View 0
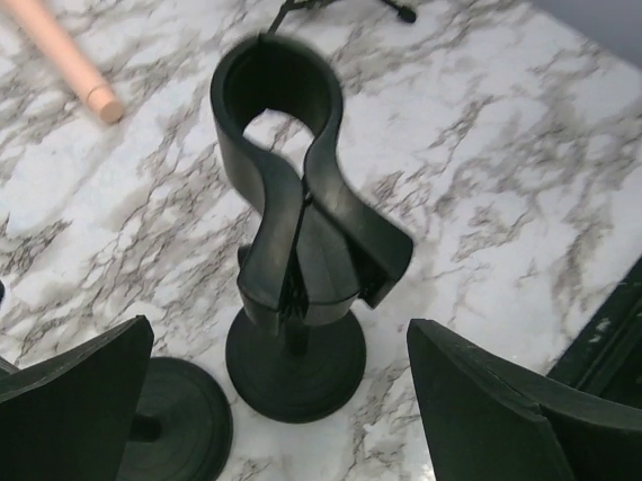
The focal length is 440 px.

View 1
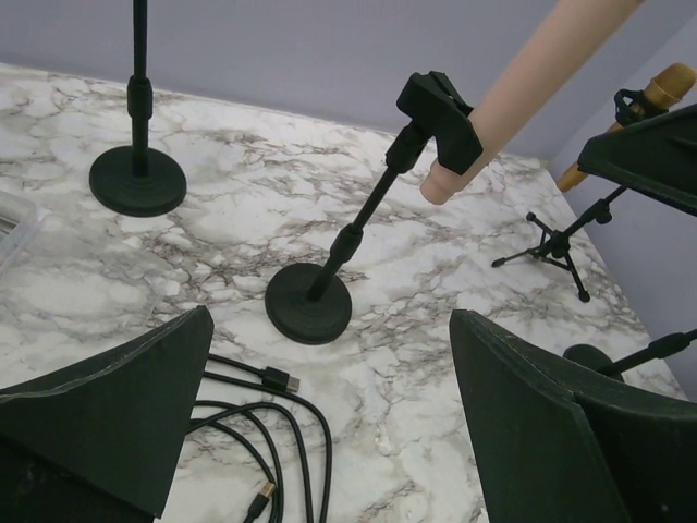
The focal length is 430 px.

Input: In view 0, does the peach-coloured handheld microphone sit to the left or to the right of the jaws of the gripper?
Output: left
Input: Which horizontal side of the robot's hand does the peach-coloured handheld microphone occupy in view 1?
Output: right
